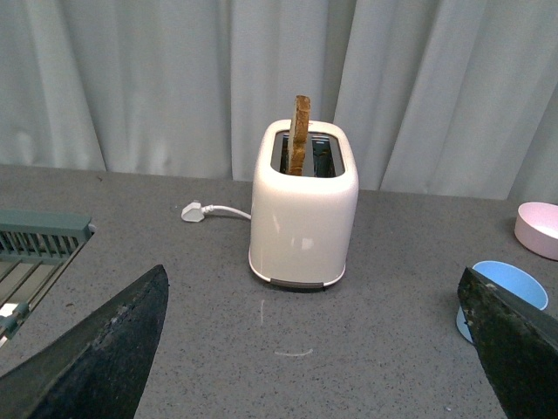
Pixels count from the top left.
### 60 centimetres forward along the gripper axis — would that still leave it short of the cup? Return a boolean.
False

### Test item: indicate whether the cup is located left or right of the gripper.
Right.

